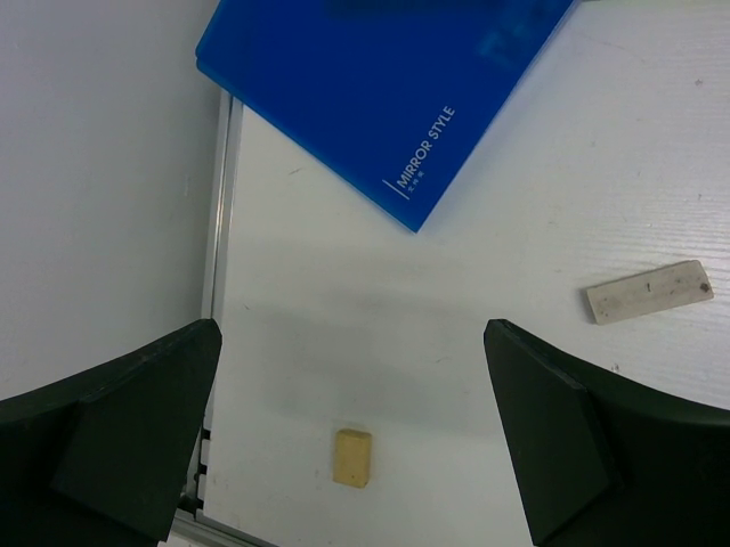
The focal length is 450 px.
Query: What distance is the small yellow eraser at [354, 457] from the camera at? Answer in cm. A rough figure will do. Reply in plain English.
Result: The scene depth at the small yellow eraser at [354, 457] is 28 centimeters.
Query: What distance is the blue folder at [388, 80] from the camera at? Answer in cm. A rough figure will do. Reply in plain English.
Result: The scene depth at the blue folder at [388, 80] is 27 centimeters.
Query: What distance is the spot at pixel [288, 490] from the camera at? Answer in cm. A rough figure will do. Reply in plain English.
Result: The scene depth at the spot at pixel [288, 490] is 31 centimeters.
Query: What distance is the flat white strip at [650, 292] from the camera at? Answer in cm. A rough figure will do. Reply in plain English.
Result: The scene depth at the flat white strip at [650, 292] is 22 centimeters.
